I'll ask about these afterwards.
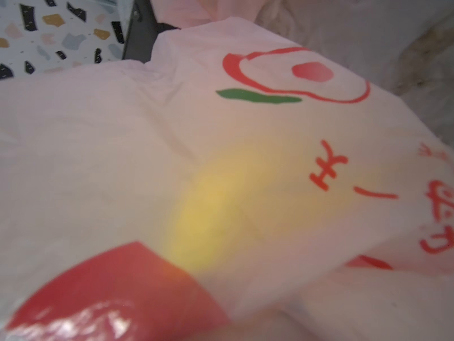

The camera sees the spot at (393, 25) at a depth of 0.148 metres.
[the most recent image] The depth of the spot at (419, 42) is 0.140 metres.
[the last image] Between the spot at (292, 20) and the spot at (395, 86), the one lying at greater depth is the spot at (292, 20).
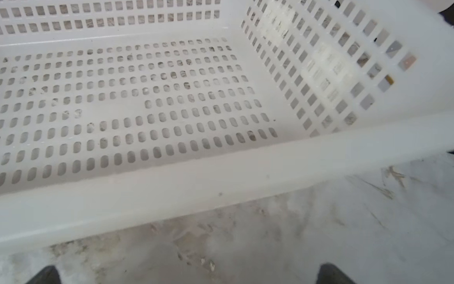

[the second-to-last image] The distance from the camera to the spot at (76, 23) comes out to 0.540 metres.
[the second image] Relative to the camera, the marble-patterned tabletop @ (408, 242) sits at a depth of 0.191 metres.
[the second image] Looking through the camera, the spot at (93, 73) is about 0.222 metres away.
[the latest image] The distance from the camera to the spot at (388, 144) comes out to 0.095 metres.
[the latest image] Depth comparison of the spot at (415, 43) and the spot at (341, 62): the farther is the spot at (341, 62).
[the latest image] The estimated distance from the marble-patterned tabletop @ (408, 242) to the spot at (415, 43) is 0.116 metres.
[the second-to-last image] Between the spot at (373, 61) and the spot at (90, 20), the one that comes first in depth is the spot at (373, 61).
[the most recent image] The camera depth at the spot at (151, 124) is 0.201 metres.
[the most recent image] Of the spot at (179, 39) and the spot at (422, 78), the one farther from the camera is the spot at (179, 39).
